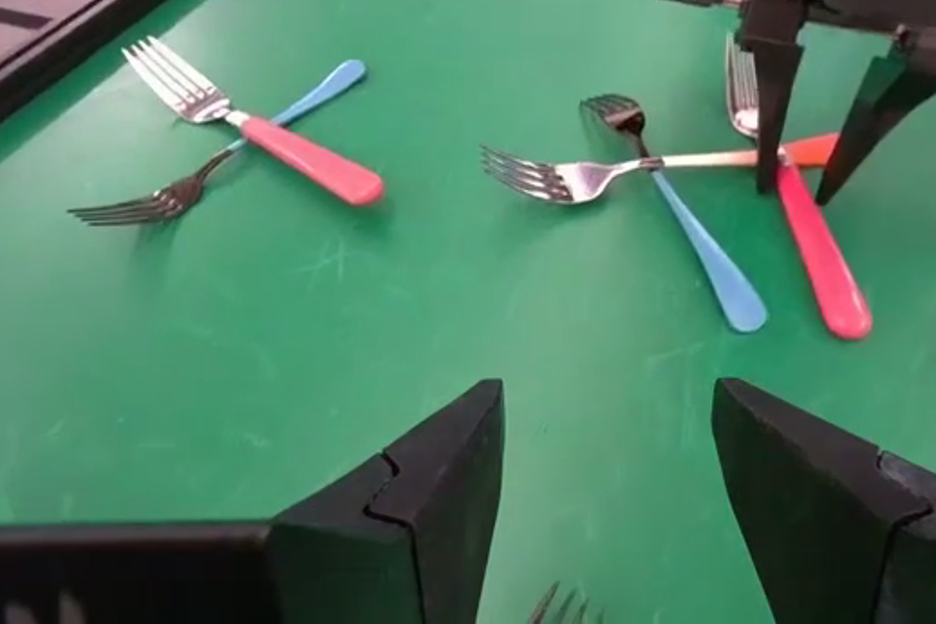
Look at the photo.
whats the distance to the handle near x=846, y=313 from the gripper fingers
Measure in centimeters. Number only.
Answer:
18.3
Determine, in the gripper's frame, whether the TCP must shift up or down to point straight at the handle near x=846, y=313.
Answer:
down
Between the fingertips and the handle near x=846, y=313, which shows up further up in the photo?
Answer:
the handle near x=846, y=313
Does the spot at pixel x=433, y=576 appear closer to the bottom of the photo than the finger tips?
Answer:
yes
